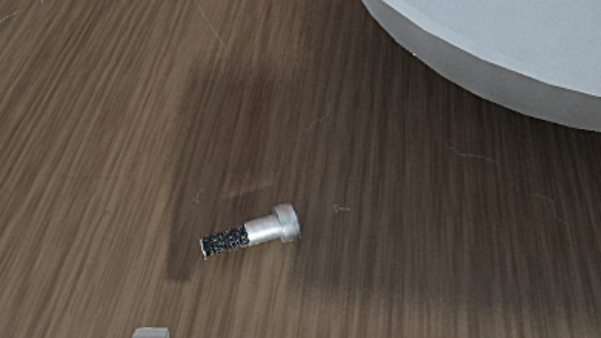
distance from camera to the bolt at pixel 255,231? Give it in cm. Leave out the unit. 9.6
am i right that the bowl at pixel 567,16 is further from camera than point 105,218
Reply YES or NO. YES
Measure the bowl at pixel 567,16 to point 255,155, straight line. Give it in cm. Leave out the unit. 9.1
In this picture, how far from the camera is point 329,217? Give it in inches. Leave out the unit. 4.2
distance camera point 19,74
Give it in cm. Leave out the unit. 13.1
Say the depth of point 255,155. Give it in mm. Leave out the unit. 115
